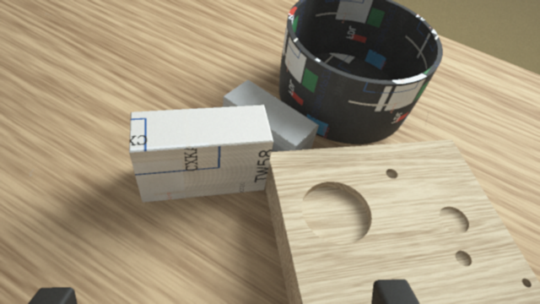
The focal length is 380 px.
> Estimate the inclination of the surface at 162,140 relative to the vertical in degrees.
90°
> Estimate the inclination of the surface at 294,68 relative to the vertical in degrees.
1°
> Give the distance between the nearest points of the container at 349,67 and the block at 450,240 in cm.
2.3 cm
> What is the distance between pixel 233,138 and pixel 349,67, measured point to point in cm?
18.8 cm
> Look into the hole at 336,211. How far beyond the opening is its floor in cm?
0.7 cm
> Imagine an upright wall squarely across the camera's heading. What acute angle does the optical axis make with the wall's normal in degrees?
51°
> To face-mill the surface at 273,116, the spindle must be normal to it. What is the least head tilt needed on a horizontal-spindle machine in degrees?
90°
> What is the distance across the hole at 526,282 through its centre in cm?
0.6 cm
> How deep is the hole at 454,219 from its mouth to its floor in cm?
0.3 cm
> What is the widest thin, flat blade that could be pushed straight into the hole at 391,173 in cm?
0.8 cm
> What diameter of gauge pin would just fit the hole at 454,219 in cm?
1.9 cm
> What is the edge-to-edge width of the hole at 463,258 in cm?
1.0 cm
